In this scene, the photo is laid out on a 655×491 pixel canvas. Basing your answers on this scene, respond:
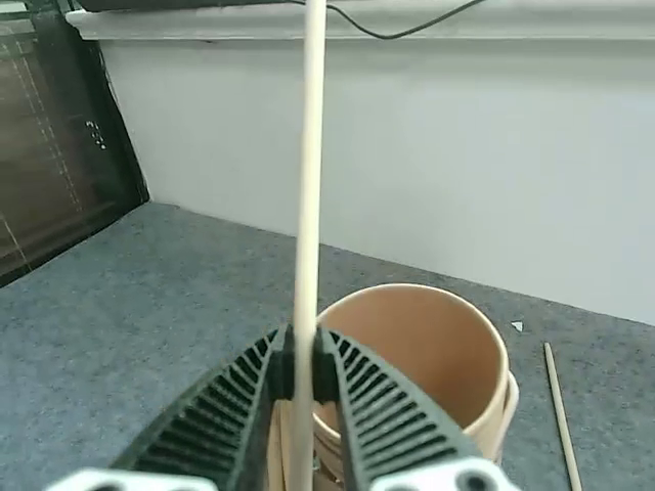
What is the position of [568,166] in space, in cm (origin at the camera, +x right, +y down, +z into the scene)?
(18.5, -6.4, 37.4)

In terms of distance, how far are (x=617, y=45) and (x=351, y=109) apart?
0.223 m

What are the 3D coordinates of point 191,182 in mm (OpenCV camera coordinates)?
(-203, -88, 638)

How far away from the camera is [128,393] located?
41.9 centimetres

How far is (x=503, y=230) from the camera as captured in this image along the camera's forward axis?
17.14 inches

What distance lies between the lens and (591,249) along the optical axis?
15.85 inches

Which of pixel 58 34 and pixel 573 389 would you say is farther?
pixel 58 34

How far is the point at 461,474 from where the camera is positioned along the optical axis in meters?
0.073

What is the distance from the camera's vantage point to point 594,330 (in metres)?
0.413

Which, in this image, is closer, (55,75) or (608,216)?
(608,216)

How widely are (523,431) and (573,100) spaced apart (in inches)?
9.76

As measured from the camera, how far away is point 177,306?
20.55 inches

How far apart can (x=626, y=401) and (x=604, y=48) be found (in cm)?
25.8

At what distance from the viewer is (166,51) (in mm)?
532

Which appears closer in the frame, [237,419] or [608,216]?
[237,419]

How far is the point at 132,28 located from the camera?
50.5cm

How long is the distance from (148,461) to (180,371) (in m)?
0.384
